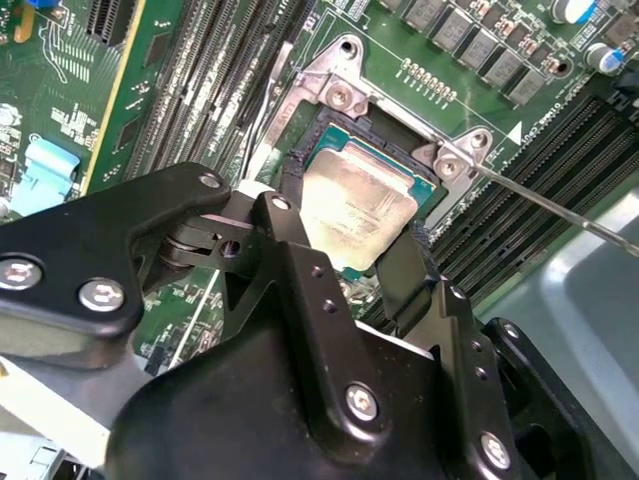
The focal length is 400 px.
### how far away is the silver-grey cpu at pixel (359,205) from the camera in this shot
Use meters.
About 0.144 meters

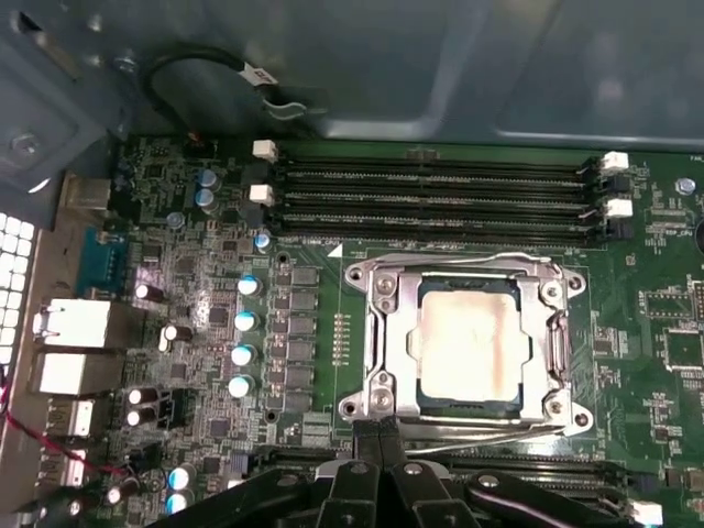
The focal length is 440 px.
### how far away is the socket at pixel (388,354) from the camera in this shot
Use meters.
About 0.177 meters

